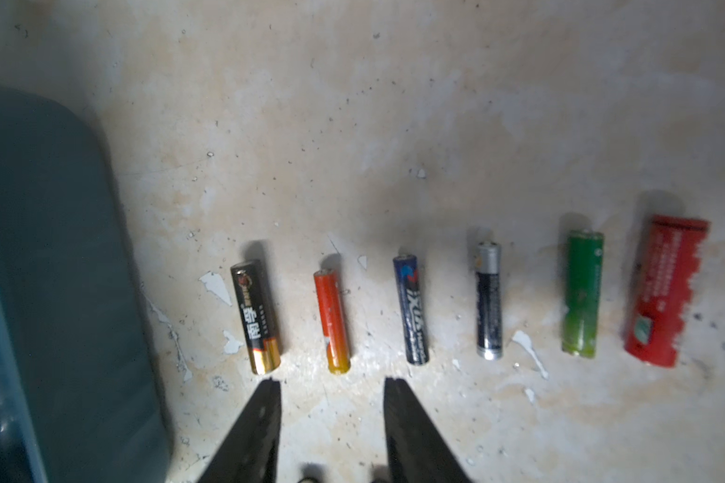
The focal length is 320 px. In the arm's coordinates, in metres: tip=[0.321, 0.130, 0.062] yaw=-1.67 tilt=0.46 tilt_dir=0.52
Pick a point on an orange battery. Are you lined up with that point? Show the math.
Orange battery: pixel (325, 277)
Spot straight below the gripper: (361, 326)
Error right in the image ≈ -0.014 m
Error up in the image ≈ 0.023 m
Image right, in the arm's axes = (cos(yaw), sin(yaw)) = (cos(-1.67), sin(-1.67)) = (-0.099, -0.995)
Image up, in the arm's axes = (-sin(yaw), cos(yaw)) = (0.995, -0.099)
Move = error right × image right + error up × image up = -0.014 × (-0.099, -0.995) + 0.023 × (0.995, -0.099) = (0.024, 0.012) m
New position = tip + move = (0.321, 0.130) + (0.024, 0.012) = (0.345, 0.142) m
Length of the move = √(0.024² + 0.012²) = 0.027 m
Lined up (within 0.02 m)? 0.027 ≥ 0.02, so no
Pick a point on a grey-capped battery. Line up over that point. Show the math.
Grey-capped battery: pixel (489, 249)
Spot straight below the gripper: (361, 326)
Error right in the image ≈ 0.048 m
Error up in the image ≈ 0.038 m
Image right, in the arm's axes = (cos(yaw), sin(yaw)) = (cos(-1.67), sin(-1.67)) = (-0.099, -0.995)
Image up, in the arm's axes = (-sin(yaw), cos(yaw)) = (0.995, -0.099)
Move = error right × image right + error up × image up = 0.048 × (-0.099, -0.995) + 0.038 × (0.995, -0.099) = (0.033, -0.052) m
New position = tip + move = (0.321, 0.130) + (0.033, -0.052) = (0.354, 0.078) m
Length of the move = √(0.033² + (-0.052)²) = 0.062 m
Lined up already (within 0.02 m)? 0.062 ≥ 0.02, so no
